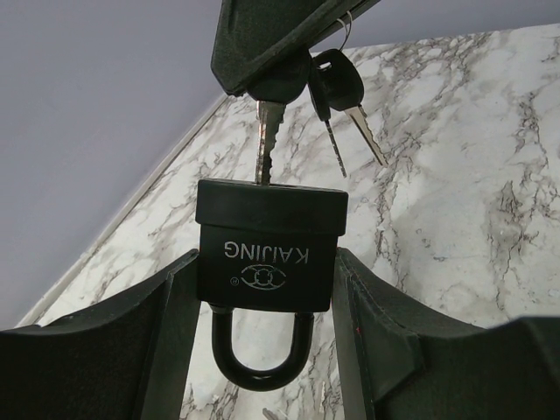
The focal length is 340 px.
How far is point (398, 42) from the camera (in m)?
0.60
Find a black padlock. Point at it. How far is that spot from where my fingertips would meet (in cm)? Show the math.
Where the fingertips would meet: at (266, 257), depth ≈ 14.9 cm
Black padlock: at (269, 238), depth ≈ 12.4 cm
Forward = object depth - fingertip depth = 12.4 - 14.9 = -2.5 cm
Right of the fingertips ≈ 0.2 cm
Down from the fingertips ≈ -1.0 cm
Distance = sqrt(forward^2 + right^2 + down^2) = sqrt((-2.5)^2 + 0.2^2 + (-1.0)^2) = 2.7 cm
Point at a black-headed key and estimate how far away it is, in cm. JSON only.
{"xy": [343, 83], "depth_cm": 14.6}
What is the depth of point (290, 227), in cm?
12.4
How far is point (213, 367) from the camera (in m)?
0.32
